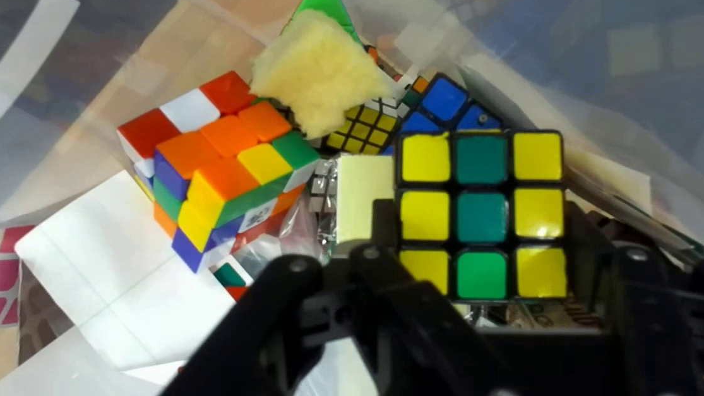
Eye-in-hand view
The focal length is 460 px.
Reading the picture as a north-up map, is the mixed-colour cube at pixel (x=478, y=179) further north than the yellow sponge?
no
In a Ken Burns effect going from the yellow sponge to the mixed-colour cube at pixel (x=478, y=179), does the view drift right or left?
right
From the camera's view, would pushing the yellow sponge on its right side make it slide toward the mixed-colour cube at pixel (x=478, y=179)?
no
